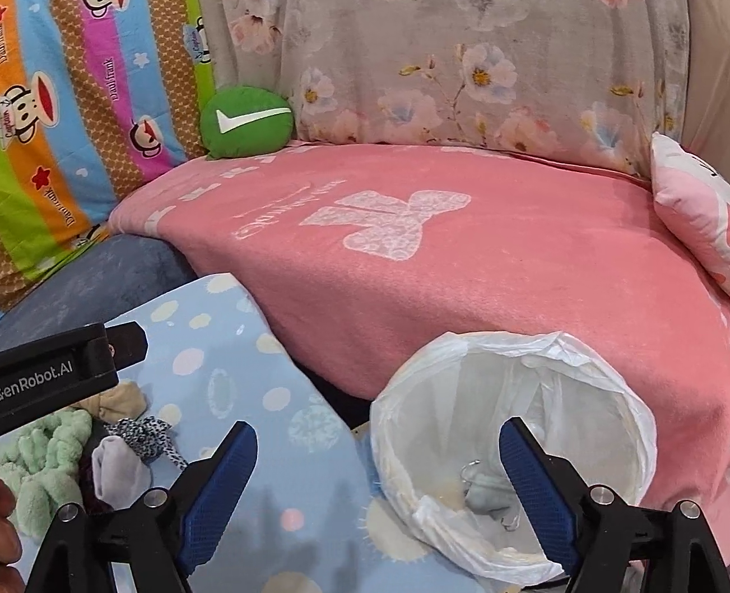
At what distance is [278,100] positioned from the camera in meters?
1.143

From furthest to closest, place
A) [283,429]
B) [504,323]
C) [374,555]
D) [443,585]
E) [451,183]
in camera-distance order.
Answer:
[451,183]
[504,323]
[283,429]
[374,555]
[443,585]

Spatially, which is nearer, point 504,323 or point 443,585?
point 443,585

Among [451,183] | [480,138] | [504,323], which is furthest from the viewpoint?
[480,138]

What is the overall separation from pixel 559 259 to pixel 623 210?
1.018 ft

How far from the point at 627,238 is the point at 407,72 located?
2.454ft

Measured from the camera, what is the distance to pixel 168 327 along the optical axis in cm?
44.4

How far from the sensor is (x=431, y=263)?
43.1 centimetres

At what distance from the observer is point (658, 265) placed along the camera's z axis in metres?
0.391

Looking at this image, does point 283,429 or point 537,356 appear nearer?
point 283,429

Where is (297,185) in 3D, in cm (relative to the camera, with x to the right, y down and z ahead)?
(-15.3, -25.4, 75.5)

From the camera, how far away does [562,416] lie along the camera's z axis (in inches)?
12.91

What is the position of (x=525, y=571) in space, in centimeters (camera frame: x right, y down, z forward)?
(10.2, 17.3, 15.2)

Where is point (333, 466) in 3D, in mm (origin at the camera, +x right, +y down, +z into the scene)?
(-28, 140, 263)

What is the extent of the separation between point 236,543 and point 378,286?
32.2cm

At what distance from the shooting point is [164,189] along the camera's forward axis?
92.7 cm

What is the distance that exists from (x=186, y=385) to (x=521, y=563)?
36.8cm

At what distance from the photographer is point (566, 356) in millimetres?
309

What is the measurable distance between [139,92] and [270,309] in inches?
37.06

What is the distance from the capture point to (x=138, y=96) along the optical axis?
81.3 centimetres

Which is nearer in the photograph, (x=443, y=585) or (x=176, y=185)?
(x=443, y=585)

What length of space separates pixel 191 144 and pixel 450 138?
909 mm

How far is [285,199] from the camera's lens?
2.239ft
